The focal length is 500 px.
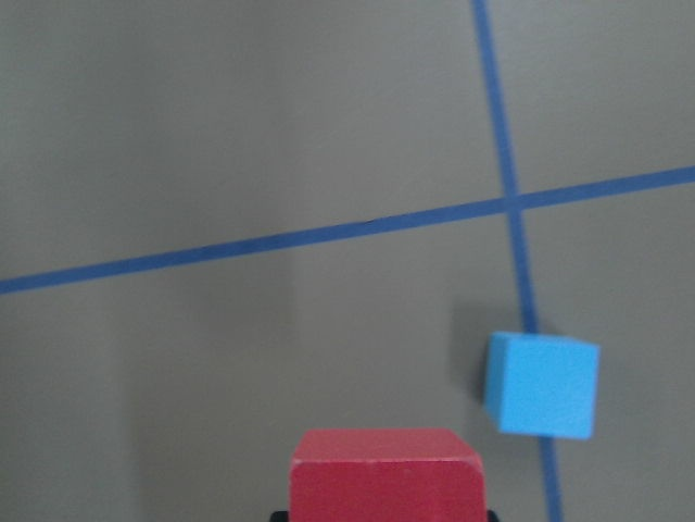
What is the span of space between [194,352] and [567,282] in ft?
0.774

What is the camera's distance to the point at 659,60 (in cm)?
31.2

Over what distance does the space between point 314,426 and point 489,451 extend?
0.107 m

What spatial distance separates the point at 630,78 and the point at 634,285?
0.128 metres

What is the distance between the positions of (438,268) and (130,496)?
241mm

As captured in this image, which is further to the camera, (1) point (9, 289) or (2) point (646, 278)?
(1) point (9, 289)

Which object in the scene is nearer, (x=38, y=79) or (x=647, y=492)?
(x=647, y=492)

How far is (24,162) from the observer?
0.334m

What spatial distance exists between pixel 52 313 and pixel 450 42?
0.310 m

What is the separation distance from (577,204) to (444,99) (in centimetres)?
10.5

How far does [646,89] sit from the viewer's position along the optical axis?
31.1 centimetres

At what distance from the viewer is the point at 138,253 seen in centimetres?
32.6

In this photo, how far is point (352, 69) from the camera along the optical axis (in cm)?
32.4

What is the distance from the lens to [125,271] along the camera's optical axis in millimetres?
325

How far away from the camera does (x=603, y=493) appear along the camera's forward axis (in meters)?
0.299

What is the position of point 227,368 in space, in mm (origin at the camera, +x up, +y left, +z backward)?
(-66, 76, -318)

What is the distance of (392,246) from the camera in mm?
316

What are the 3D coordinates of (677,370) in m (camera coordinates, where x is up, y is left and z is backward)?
(-0.064, -0.197, -0.300)

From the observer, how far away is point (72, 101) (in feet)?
1.096

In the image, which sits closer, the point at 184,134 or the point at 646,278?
the point at 646,278

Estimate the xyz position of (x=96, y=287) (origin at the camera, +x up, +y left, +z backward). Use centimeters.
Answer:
(-1.6, 16.3, -32.6)
